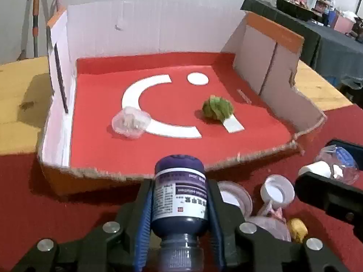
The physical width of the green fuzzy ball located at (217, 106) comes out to 4 centimeters.
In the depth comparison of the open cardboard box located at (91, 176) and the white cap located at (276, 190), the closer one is the open cardboard box.
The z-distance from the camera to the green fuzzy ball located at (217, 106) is 25 centimeters.
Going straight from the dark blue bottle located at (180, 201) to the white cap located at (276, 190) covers 14 centimeters.
